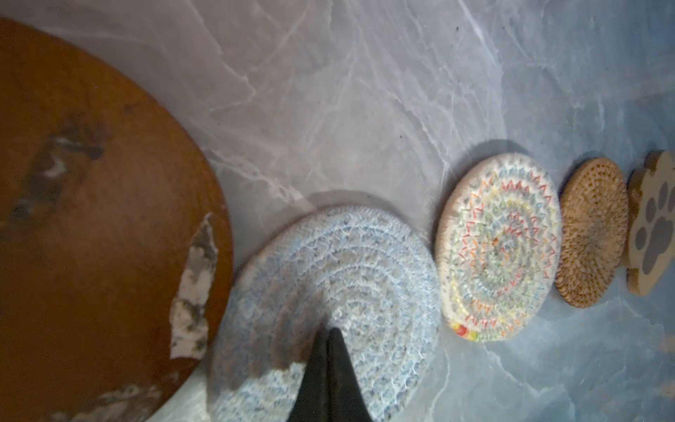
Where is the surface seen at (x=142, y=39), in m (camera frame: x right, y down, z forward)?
(-0.056, -0.047, 0.071)

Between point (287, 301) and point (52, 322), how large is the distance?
0.206ft

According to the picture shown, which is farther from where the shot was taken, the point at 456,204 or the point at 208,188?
the point at 456,204

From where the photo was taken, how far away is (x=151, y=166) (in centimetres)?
6.5

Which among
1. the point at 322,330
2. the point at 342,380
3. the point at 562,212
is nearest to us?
the point at 342,380

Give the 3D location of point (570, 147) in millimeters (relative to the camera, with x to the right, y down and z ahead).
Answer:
(170, -39, 166)

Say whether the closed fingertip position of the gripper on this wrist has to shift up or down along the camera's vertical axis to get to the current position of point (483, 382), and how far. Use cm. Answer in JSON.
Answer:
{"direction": "down", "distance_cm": 5.6}

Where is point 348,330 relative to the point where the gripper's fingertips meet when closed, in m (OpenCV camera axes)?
(0.009, -0.002, 0.007)

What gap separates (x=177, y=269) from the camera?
0.070 metres

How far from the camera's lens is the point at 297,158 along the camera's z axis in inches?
3.65

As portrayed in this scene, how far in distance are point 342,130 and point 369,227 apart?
4.0 centimetres

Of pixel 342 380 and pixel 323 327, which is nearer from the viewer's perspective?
pixel 342 380

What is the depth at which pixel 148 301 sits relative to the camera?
0.068m

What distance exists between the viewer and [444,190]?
124mm

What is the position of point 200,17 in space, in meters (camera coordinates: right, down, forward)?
(-0.041, -0.057, 0.076)

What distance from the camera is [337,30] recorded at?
0.094m

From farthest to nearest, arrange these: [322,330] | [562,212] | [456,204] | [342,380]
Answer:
[562,212] > [456,204] > [322,330] > [342,380]

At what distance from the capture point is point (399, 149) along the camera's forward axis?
0.363 ft

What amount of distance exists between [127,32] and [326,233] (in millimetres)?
86

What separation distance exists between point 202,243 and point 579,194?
23.5 cm

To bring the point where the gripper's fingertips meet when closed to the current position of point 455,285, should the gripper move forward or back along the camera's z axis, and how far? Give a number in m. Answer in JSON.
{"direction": "forward", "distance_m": 0.029}

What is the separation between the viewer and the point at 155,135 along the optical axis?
6.5 cm

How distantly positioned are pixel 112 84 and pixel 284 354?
0.314 ft

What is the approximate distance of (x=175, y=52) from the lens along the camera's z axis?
0.075 metres

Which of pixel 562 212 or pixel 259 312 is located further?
pixel 562 212

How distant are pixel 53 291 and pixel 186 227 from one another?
0.109ft

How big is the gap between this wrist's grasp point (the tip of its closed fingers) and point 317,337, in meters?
0.009
